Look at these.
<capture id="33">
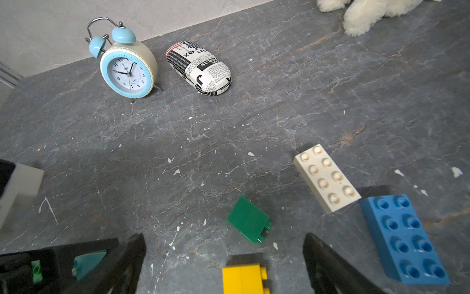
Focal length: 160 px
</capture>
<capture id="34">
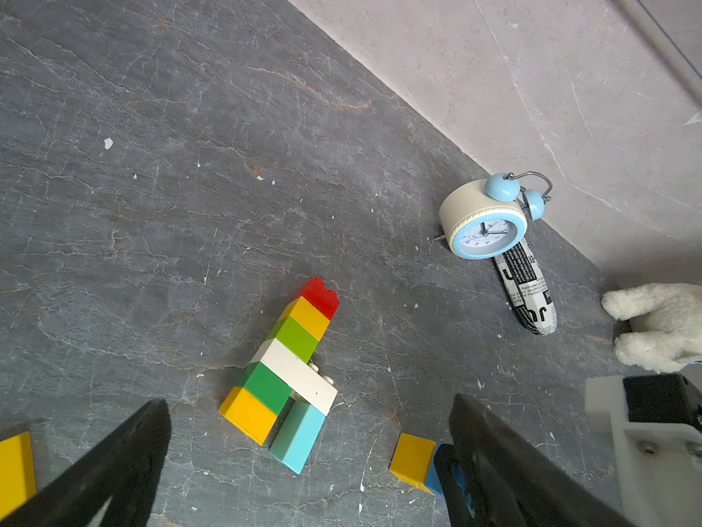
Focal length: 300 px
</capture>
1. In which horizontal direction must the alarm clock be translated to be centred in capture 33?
right
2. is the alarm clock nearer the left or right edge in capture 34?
right
